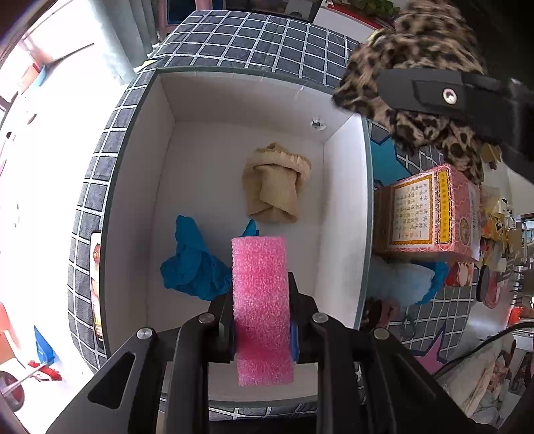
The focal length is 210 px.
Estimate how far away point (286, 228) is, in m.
0.230
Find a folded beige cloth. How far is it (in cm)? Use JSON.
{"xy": [275, 184], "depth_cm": 19.7}
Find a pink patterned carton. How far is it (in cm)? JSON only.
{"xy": [430, 213], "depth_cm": 13.0}
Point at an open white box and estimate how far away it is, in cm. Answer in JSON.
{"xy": [140, 207], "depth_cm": 17.0}
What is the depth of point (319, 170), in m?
0.243
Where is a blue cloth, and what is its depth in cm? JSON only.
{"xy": [190, 263], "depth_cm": 16.6}
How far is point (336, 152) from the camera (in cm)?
21.2
